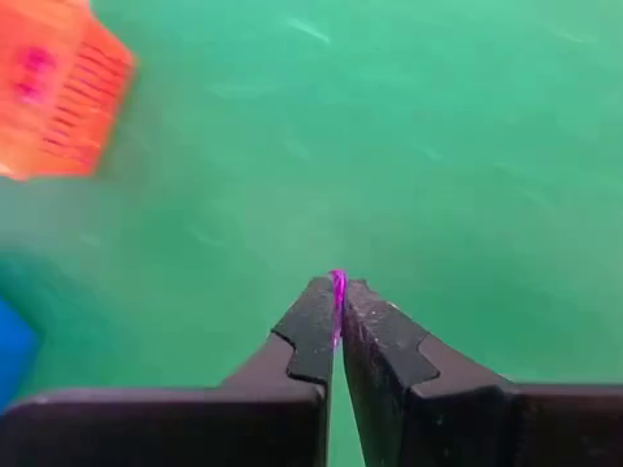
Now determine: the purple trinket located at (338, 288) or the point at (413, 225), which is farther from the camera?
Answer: point at (413, 225)
